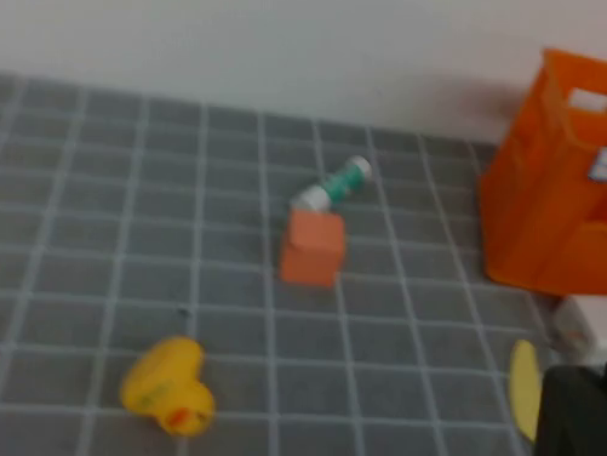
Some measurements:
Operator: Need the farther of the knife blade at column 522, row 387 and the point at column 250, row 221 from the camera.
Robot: point at column 250, row 221
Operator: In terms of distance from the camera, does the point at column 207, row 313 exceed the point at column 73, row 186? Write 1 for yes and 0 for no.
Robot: 0
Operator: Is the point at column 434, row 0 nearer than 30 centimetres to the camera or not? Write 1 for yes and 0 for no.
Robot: 0
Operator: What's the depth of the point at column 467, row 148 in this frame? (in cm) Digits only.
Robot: 69.1
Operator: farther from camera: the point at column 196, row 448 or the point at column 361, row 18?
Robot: point at column 361, row 18
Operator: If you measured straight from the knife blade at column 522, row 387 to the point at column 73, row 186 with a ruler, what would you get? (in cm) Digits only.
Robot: 34.5
